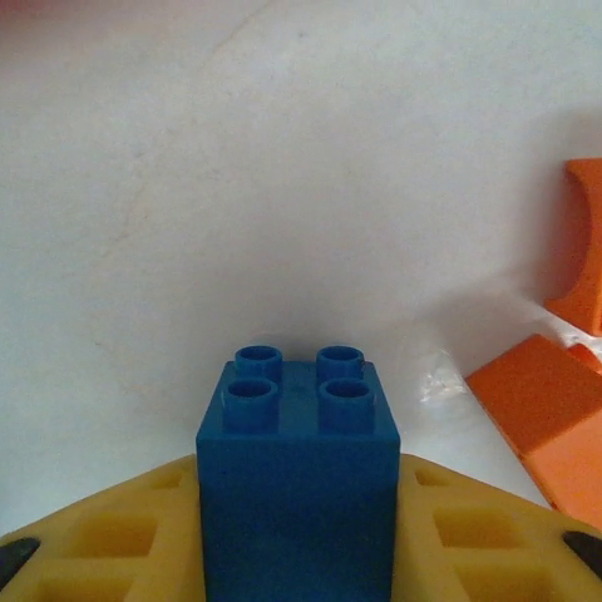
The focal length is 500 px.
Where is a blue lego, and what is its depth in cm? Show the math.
Pixel: (297, 438)
Edge pixels: (198, 474), (398, 474)
Apparent size = 398 − 198 = 200 px
Physical size ≈ 3.1 cm
Depth = focal length × physical size / apparent size = 500 × 3.1 / 200 = 7.8 cm
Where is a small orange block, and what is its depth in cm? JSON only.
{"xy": [573, 425], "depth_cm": 7.9}
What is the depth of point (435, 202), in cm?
10.2
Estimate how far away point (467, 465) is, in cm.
11.6
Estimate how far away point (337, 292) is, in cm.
10.7
